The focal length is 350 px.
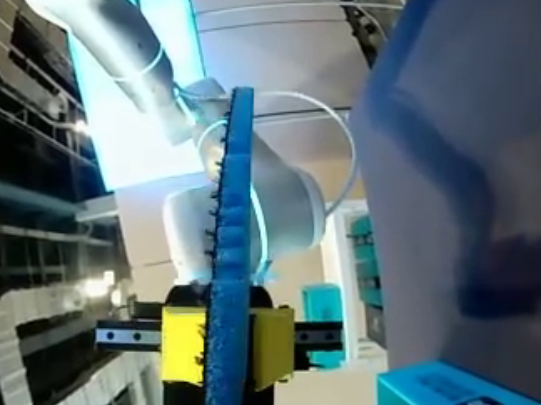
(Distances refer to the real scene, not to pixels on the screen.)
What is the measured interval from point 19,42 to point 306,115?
18.038ft

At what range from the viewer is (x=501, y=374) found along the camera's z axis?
38.9 centimetres

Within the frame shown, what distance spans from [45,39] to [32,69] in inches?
29.57

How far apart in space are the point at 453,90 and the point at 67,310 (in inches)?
243.98

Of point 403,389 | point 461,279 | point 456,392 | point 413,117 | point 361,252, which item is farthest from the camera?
point 361,252

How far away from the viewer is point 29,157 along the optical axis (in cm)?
470.8

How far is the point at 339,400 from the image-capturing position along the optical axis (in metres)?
2.202

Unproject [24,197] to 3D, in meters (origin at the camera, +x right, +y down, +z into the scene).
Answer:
(-3.705, -0.266, 4.470)

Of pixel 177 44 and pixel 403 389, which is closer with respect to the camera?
pixel 403 389

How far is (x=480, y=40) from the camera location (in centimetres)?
38.3

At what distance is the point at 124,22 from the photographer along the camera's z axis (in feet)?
1.265

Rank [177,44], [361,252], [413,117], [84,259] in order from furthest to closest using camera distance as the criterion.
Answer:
[84,259] → [361,252] → [177,44] → [413,117]

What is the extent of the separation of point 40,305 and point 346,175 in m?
4.921

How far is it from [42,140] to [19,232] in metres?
1.646

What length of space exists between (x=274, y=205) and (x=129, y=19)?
307 millimetres

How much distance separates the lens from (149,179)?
1817mm

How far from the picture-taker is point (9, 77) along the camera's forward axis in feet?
14.114

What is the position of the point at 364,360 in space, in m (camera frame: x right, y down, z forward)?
(0.468, 0.727, 1.516)

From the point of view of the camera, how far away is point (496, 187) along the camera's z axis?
41.5cm

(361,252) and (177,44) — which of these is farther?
(361,252)

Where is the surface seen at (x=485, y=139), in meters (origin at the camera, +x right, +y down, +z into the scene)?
(0.301, -0.105, 0.428)

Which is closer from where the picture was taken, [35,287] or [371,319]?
[371,319]

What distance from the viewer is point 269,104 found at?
2185 mm
